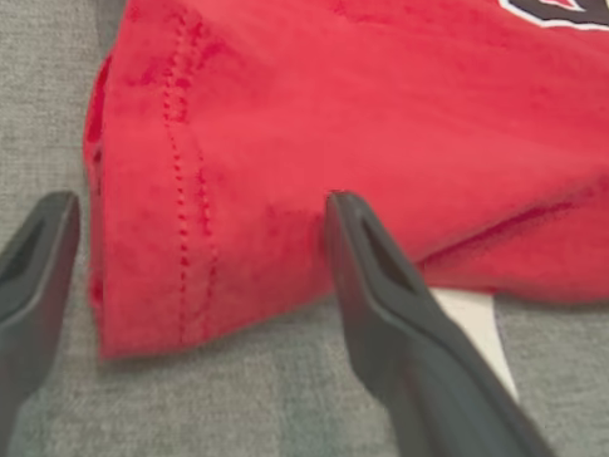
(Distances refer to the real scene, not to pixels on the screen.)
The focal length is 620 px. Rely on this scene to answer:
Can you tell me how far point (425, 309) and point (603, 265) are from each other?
0.084 m

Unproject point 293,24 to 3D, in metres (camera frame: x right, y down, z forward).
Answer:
(-0.002, -0.059, 0.175)

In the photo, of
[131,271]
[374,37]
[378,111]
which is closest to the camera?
[131,271]

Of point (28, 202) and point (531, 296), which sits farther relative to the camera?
point (531, 296)

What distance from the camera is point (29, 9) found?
15.3 centimetres

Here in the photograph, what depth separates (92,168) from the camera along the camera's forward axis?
0.402 feet

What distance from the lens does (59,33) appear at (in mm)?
151

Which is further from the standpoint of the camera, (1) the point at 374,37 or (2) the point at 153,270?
(1) the point at 374,37

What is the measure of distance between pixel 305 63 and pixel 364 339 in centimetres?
9.8

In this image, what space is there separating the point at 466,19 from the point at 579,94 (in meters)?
0.039

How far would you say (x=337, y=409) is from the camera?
0.120 meters

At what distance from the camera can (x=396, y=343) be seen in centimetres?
8.4

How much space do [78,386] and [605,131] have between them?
16.0 cm

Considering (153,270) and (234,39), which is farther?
(234,39)

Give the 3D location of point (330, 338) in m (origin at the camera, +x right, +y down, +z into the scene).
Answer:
(0.005, 0.021, 0.127)

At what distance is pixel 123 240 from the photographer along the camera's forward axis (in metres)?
0.108

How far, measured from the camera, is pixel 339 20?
0.185 meters

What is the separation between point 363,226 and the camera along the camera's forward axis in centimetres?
9.7

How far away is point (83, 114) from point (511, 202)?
9.7 centimetres

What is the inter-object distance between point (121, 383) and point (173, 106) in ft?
0.192

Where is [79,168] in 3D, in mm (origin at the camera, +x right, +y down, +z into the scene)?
(-49, -13, 129)

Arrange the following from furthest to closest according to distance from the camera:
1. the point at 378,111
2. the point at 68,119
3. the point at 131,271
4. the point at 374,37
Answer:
1. the point at 374,37
2. the point at 378,111
3. the point at 68,119
4. the point at 131,271

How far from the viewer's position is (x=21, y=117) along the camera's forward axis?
5.18 inches
